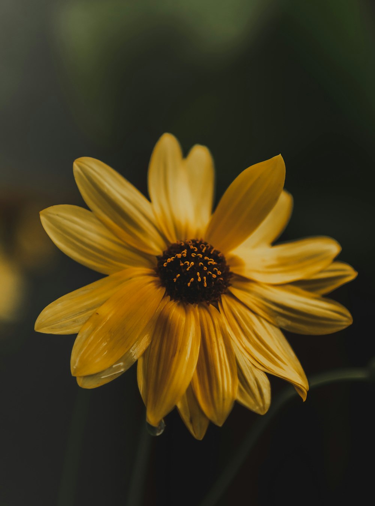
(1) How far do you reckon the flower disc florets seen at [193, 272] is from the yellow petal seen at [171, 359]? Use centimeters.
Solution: 2.1 centimeters
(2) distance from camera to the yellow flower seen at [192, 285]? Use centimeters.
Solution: 13.9 centimeters
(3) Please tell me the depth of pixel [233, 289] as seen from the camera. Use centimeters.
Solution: 14.3 centimeters
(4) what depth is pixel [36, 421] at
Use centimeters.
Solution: 14.3 centimeters
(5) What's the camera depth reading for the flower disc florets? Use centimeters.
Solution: 13.9 centimeters
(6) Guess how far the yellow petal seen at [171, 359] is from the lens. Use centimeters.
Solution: 12.7 centimeters
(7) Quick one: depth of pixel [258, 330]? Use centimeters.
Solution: 13.8 centimeters
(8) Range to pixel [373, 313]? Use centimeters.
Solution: 18.4 centimeters
